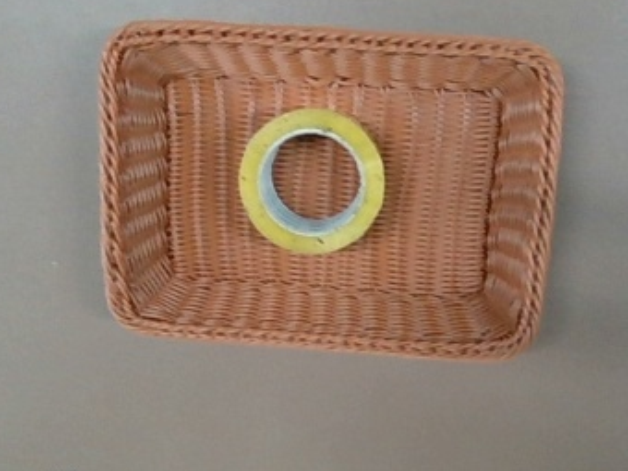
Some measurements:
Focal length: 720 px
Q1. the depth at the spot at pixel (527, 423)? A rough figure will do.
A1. 631 mm

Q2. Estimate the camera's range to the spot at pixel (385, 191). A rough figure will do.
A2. 602 mm

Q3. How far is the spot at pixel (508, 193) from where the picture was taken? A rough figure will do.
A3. 573 mm

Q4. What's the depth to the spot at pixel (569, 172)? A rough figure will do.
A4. 587 mm

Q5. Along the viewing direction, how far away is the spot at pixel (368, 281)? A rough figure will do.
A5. 618 mm

